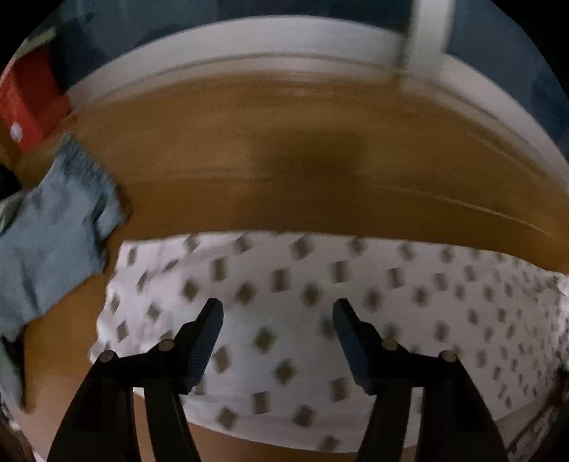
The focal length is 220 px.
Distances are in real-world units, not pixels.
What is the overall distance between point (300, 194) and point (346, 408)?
0.149 meters

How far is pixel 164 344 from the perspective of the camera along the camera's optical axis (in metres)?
0.073

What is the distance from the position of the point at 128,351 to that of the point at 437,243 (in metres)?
0.243

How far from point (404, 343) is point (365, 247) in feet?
0.228

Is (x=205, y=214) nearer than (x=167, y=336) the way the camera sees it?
No

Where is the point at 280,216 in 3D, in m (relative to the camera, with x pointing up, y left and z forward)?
(0.018, 0.001, 0.154)

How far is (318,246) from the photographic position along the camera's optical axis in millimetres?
142

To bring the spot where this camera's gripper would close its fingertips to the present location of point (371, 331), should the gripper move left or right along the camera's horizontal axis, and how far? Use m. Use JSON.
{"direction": "right", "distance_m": 0.038}

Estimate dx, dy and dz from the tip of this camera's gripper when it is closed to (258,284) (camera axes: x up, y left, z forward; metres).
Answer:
(0.009, 0.014, 0.001)

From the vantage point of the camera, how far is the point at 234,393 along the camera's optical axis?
9.9cm

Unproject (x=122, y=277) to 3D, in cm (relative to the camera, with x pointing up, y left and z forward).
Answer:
(-2.7, 12.3, 13.5)

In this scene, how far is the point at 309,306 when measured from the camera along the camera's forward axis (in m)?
0.124

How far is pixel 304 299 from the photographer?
0.126 m

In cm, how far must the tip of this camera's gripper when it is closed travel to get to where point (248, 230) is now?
5.3

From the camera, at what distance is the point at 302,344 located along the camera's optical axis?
113mm

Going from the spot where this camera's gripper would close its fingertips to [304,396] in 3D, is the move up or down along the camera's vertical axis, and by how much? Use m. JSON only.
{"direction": "down", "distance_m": 0.050}

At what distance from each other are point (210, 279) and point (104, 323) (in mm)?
99

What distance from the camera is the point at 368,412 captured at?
0.296 ft

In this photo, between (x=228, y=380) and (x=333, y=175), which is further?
(x=333, y=175)

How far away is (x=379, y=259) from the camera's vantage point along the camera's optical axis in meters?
0.136

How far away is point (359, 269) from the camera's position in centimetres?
13.4

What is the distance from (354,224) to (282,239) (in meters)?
0.053

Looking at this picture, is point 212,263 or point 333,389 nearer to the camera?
point 333,389

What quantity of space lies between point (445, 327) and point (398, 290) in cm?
4.8

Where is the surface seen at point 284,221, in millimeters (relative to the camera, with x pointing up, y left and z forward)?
(15, -2, 153)
